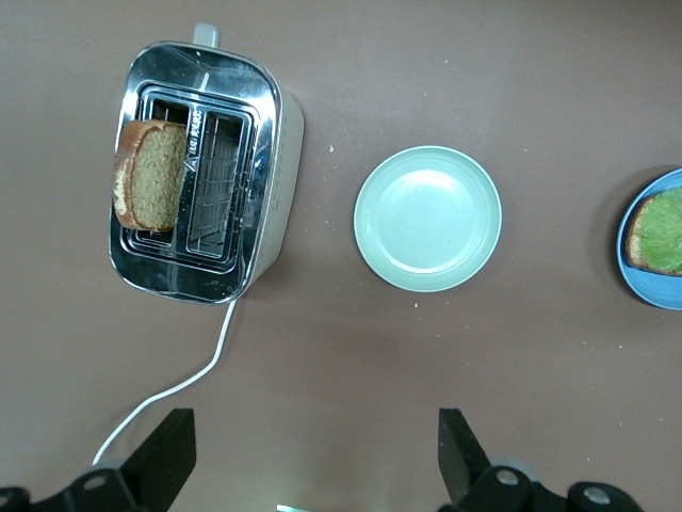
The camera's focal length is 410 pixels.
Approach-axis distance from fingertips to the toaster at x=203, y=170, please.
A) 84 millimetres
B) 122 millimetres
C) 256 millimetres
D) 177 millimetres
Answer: C
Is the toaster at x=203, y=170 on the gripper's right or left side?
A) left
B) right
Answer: A
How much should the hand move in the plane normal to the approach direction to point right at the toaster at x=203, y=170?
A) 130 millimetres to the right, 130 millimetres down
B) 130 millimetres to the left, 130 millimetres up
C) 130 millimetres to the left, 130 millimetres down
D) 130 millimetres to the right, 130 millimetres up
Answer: B
